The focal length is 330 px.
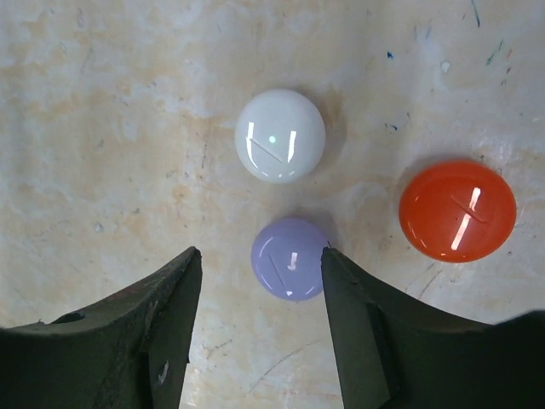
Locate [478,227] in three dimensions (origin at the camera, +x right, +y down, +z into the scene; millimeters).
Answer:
(92, 9, 148)

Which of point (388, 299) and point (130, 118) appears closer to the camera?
point (388, 299)

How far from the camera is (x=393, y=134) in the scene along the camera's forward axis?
0.556 feet

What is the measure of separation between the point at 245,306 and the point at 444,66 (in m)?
0.183

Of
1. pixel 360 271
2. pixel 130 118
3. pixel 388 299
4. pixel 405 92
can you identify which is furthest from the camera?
pixel 130 118

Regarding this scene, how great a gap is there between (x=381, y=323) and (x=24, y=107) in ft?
0.981

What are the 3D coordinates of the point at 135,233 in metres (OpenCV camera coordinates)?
(-0.102, 0.020, 0.248)

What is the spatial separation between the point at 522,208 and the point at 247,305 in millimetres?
168

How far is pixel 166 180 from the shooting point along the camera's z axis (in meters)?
0.225

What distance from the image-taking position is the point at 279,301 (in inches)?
8.62

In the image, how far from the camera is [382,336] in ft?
0.234

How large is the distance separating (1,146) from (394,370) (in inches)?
13.23

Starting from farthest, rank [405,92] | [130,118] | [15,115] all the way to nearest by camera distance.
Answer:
[15,115] > [130,118] > [405,92]

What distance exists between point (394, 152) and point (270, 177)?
0.066 metres

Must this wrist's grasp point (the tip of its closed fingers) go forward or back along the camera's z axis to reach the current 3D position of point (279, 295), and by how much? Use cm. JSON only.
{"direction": "forward", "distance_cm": 4.5}

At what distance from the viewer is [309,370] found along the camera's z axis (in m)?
0.225

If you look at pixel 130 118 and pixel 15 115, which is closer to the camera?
pixel 130 118

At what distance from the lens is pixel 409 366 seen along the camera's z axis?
58mm

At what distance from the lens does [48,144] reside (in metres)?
0.255

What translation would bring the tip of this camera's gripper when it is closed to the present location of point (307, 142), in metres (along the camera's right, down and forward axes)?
(0.021, -0.052, 0.016)

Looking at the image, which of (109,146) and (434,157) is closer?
(434,157)

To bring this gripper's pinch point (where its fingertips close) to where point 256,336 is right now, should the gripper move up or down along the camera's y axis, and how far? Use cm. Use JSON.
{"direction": "down", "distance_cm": 7.1}

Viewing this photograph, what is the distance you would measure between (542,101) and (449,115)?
3.7 cm

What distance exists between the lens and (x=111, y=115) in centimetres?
22.7

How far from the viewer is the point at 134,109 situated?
220mm

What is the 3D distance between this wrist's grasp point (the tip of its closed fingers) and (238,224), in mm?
69

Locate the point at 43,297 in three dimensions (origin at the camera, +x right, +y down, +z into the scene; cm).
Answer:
(-21.5, 8.5, 30.9)
